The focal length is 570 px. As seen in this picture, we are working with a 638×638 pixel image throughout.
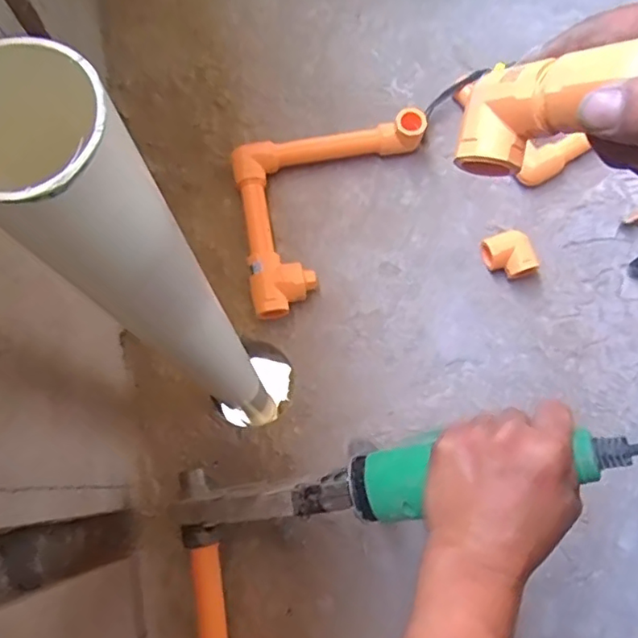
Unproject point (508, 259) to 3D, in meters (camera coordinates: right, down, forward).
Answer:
(0.202, -0.063, 0.607)

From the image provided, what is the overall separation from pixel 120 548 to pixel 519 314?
18.91 inches

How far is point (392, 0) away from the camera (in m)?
0.725

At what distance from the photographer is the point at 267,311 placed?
0.585 m

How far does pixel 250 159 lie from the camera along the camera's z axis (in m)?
0.631

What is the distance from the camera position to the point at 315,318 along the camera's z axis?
2.034ft

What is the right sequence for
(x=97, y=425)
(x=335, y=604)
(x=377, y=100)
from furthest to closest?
(x=377, y=100) → (x=335, y=604) → (x=97, y=425)

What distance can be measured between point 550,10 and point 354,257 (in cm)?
41.9

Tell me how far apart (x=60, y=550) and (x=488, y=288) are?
487mm

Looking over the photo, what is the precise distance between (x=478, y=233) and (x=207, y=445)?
14.96 inches

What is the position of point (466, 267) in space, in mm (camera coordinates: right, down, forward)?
(165, -58, 637)

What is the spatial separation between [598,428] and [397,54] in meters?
0.495

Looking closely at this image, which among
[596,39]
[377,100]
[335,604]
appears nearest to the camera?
[596,39]

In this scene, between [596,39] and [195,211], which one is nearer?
[596,39]

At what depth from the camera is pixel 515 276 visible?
2.044 ft

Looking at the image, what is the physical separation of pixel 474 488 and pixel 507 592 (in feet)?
0.196

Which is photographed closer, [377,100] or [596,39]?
[596,39]

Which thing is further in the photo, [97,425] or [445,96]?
[445,96]

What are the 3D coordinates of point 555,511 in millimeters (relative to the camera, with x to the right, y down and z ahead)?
(143, 116, 344)

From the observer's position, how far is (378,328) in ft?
2.034

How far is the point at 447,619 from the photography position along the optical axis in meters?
0.319

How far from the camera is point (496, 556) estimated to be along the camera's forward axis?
33.7 centimetres

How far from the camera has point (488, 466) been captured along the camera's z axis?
0.353 metres
